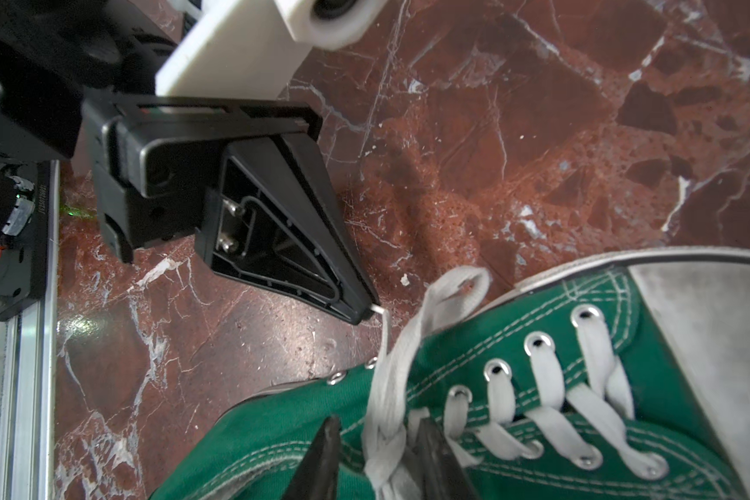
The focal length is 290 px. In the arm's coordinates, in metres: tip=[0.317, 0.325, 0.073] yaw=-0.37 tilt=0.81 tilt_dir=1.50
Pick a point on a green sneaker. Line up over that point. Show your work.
Green sneaker: at (610, 395)
Where the gripper would land: (372, 431)
Offset right in the image ≈ 0.075 m
Offset up in the image ≈ 0.009 m
Image right, in the arm's axes = (cos(yaw), sin(yaw)) = (cos(-0.37), sin(-0.37)) = (0.932, -0.362)
Image up, in the arm's axes = (-sin(yaw), cos(yaw)) = (0.362, 0.932)
Move = offset right × image right + offset up × image up = 0.075 × (0.932, -0.362) + 0.009 × (0.362, 0.932) = (0.073, -0.019) m
Goal = tip + move = (0.317, 0.325) + (0.073, -0.019) = (0.390, 0.306) m
Distance to move = √(0.073² + (-0.019)²) = 0.075 m
Lined up already (within 0.02 m)? 0.075 ≥ 0.02, so no
